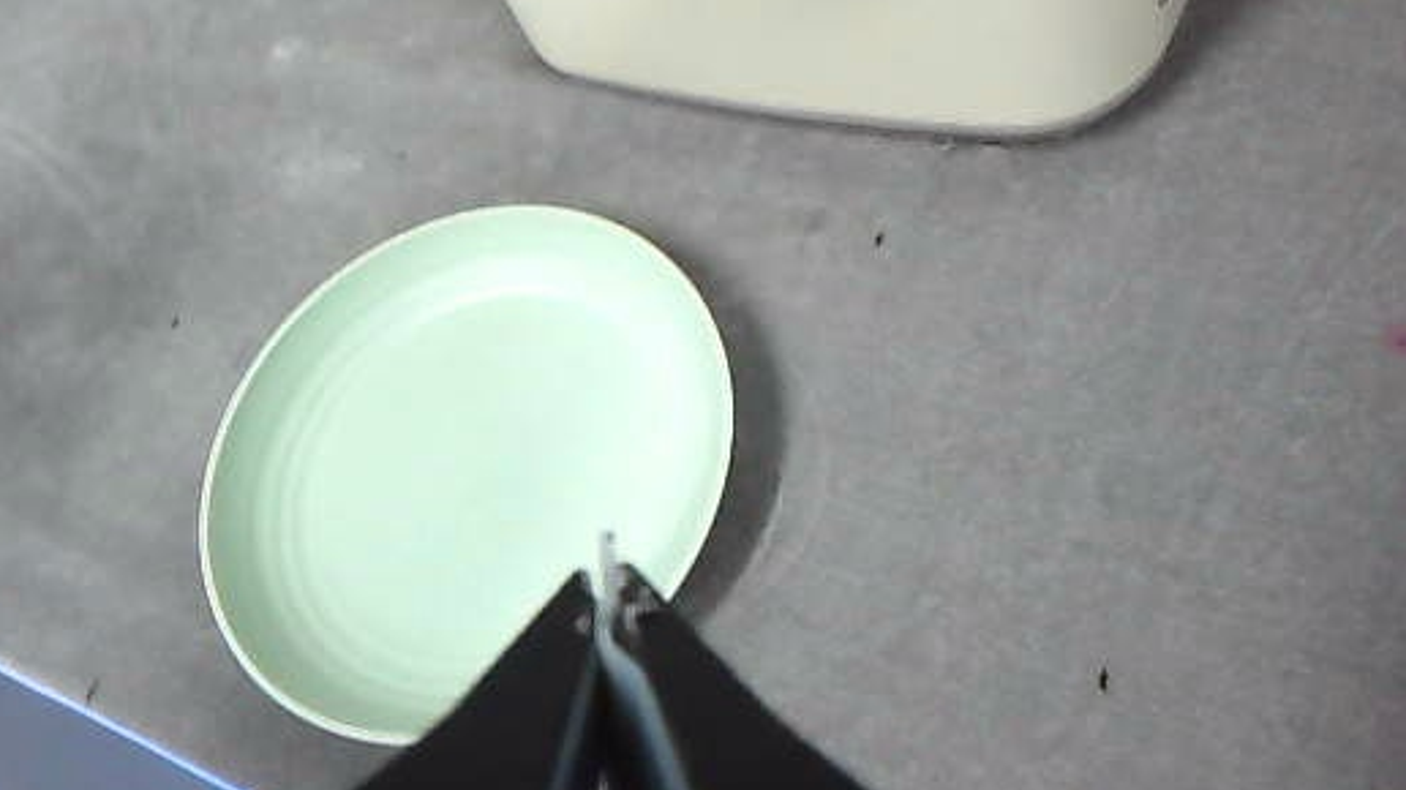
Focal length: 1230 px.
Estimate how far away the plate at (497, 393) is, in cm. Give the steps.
True size: about 19.6 cm
Edge pixels: (211, 595), (709, 318)
Size in the image = sqrt((709 - 211)^2 + (595 - 318)^2) = 570 px
Depth = focal length * true size / size in the image = 1230 * 19.6 / 570 = 42.3 cm
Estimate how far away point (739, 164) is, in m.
0.47
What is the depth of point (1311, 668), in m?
0.33
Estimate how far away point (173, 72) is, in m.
0.61
